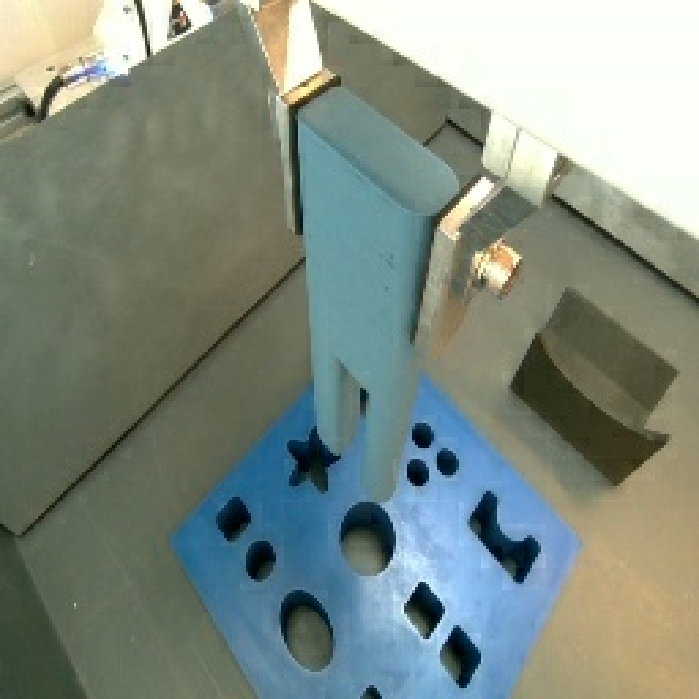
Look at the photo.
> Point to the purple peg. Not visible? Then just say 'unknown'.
unknown
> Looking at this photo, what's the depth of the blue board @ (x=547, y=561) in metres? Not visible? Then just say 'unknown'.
approx. 0.329 meters
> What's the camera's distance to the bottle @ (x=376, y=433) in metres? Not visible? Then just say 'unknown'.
unknown
